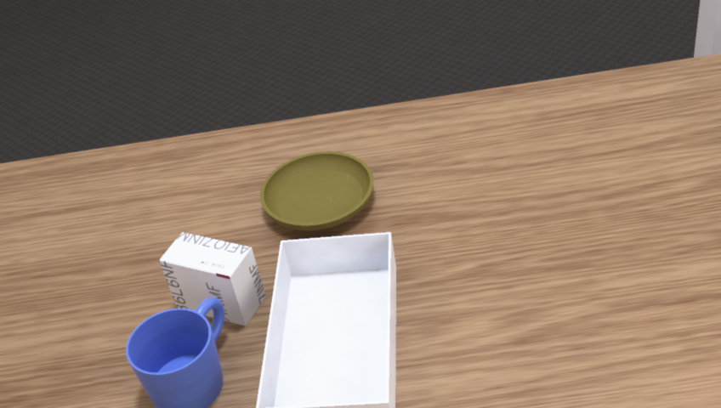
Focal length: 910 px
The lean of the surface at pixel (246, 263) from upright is 1 degree.
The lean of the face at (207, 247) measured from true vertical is 90 degrees.
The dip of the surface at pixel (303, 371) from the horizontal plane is 0 degrees.
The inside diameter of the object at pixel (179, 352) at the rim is 7 centimetres.
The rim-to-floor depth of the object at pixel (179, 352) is 5 centimetres.
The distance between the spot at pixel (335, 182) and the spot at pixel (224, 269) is 21 centimetres.
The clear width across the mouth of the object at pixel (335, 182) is 11 centimetres.
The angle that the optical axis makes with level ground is 40 degrees.
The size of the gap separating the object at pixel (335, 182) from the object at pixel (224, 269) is 8 centimetres.
